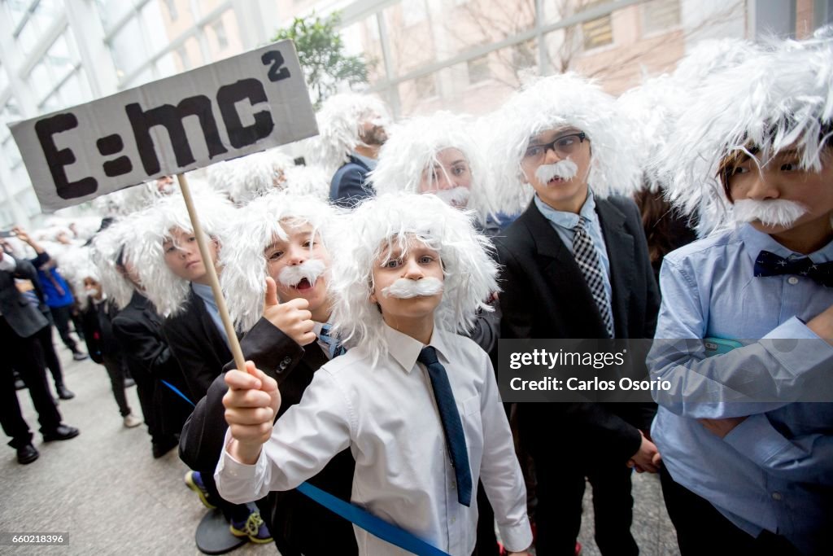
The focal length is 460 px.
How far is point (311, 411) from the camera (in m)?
0.697
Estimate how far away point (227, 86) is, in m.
0.610
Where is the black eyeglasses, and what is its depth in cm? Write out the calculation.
Pixel: (555, 146)
Edges: (523, 159), (586, 137)
Span in pixels = √((586 − 523)² + (159 − 137)²) = 67 px
Real span ≈ 14.9 cm
Distance = focal length × real span ÷ span in pixels = 460 × 14.9 ÷ 67 = 102.3 cm
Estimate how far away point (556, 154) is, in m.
1.013
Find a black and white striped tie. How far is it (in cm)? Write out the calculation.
Pixel: (592, 273)
Edges: (579, 217), (612, 337)
Span in pixels = √((612 − 579)² + (337 − 217)²) = 124 px
Real span ≈ 27.4 cm
Distance = focal length × real span ÷ span in pixels = 460 × 27.4 ÷ 124 = 101.6 cm
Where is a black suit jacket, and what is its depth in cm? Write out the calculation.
Pixel: (576, 314)
Edges: (593, 452), (595, 202)
Span in pixels = √((595 − 593)² + (452 − 202)²) = 250 px
Real span ≈ 55.1 cm
Distance = focal length × real span ÷ span in pixels = 460 × 55.1 ÷ 250 = 101.4 cm
